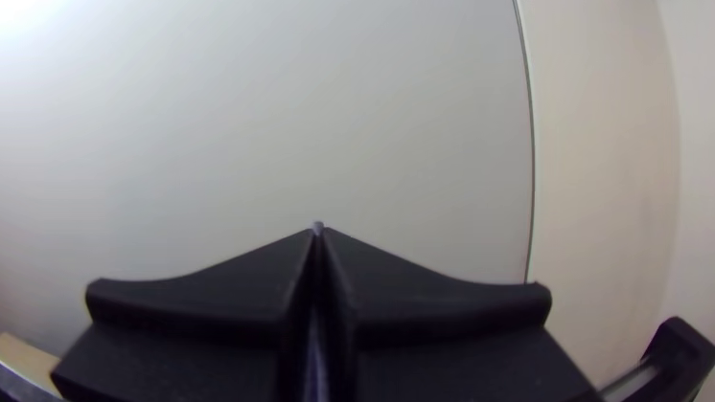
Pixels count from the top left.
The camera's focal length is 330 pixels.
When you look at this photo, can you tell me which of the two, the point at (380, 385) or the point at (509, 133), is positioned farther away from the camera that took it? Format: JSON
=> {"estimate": "point at (509, 133)"}
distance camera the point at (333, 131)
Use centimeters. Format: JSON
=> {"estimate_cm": 67.7}
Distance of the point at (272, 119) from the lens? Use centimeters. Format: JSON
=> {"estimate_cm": 65.5}
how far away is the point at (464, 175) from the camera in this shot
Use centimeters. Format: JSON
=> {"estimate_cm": 73.4}
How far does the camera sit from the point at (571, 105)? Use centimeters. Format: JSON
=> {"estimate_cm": 71.6}
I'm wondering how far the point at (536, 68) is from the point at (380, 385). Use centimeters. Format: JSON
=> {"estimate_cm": 89.8}
